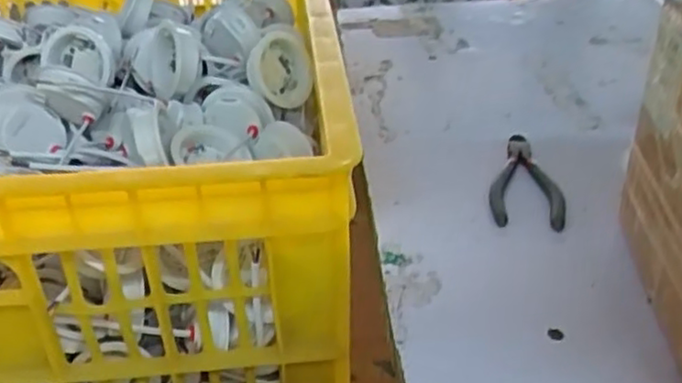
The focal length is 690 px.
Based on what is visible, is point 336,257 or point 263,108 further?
point 263,108

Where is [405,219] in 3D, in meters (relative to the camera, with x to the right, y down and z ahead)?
(0.046, 0.020, 0.488)

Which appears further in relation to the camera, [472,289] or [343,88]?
[343,88]

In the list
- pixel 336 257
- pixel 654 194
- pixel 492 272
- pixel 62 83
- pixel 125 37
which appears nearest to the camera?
pixel 654 194

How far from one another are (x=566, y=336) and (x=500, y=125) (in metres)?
0.246

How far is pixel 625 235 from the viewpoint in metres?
0.436

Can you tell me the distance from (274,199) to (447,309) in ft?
0.434

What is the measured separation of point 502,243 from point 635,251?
0.083 metres

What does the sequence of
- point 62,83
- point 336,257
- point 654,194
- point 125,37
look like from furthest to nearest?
point 125,37, point 62,83, point 336,257, point 654,194

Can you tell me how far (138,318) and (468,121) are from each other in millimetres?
318

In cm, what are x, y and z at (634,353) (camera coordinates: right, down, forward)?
(16.0, 8.8, 37.3)

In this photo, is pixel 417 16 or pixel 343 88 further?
pixel 417 16

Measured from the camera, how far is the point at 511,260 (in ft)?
1.453

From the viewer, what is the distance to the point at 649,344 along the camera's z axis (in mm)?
376

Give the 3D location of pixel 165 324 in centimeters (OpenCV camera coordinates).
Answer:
(-13.0, 9.9, 50.6)

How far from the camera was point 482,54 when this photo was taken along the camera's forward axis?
0.739 metres

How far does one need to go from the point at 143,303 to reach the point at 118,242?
0.065m

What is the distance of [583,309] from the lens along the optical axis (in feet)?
1.327

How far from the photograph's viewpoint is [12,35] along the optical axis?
0.803m

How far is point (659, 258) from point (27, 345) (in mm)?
429

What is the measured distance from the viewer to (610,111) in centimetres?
61.5

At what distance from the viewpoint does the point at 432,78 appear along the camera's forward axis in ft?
2.266

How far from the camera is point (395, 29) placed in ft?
2.734
